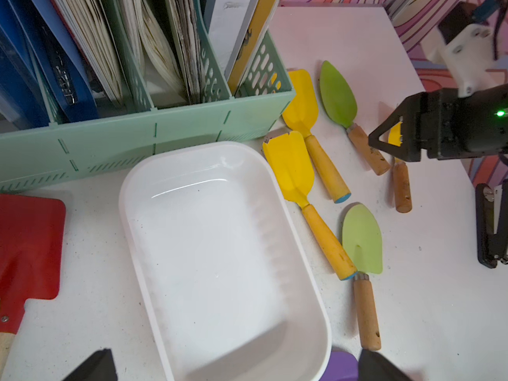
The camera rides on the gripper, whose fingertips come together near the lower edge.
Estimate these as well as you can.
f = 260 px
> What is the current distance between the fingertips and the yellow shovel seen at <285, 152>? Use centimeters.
31.8
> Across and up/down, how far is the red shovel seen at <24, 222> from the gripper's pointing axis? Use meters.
left 0.202, then down 0.028
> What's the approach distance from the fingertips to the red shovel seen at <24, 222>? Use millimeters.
161
